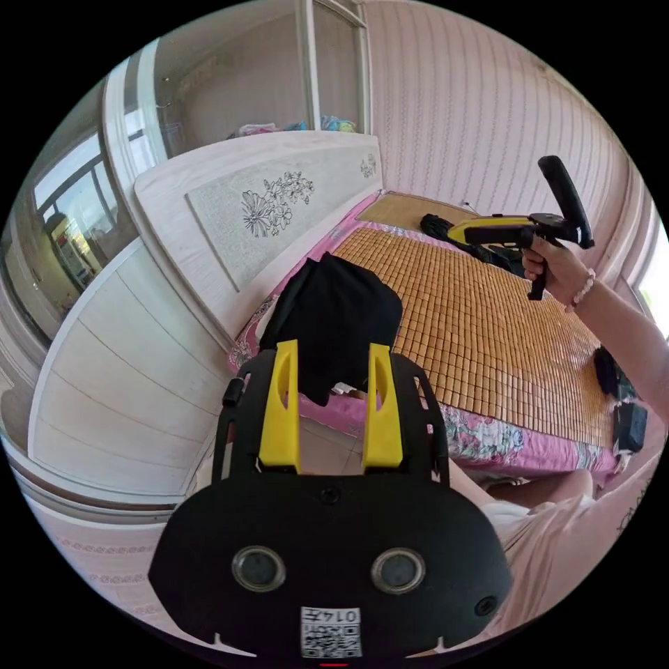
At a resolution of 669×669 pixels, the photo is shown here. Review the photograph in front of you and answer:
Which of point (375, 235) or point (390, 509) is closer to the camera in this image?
point (390, 509)

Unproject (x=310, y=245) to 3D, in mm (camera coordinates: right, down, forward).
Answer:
(-135, -483, 922)

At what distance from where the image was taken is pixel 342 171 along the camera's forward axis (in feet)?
3.064

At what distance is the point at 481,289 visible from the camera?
0.763 metres

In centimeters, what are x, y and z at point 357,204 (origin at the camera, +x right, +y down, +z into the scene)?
(15.1, -102.7, 126.4)

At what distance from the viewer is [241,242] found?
1.859ft

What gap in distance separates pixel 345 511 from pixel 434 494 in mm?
27

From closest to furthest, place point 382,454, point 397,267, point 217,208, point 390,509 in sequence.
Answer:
point 390,509 → point 382,454 → point 217,208 → point 397,267

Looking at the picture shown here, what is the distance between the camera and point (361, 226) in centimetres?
109.4

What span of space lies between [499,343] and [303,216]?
98.4 cm

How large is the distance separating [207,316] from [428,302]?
0.827 meters

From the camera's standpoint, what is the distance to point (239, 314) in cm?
68.7

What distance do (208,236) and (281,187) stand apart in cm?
36.6

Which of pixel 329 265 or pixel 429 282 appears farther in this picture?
pixel 429 282

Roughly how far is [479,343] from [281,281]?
2.751ft

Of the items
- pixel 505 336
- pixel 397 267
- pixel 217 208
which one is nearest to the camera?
pixel 217 208

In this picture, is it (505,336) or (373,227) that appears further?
(373,227)

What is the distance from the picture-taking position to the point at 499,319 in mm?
657

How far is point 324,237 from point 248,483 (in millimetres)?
1152

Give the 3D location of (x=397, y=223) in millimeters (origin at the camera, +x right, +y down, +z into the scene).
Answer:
(406, -787, 1140)

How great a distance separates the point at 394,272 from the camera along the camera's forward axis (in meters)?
0.817

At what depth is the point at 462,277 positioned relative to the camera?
80.9cm

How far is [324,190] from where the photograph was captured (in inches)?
33.61
